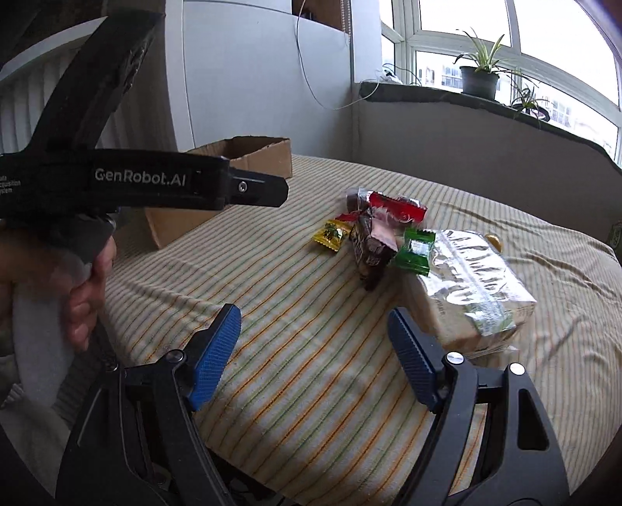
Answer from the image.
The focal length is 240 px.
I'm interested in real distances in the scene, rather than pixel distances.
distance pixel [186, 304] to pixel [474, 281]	19.9 cm
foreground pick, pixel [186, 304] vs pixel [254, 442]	pixel [254, 442]
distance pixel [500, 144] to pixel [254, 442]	82.2 cm
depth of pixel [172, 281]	18.2 cm
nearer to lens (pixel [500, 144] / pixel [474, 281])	pixel [474, 281]
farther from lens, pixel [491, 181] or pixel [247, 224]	pixel [491, 181]
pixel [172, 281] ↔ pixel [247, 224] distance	10.4 cm
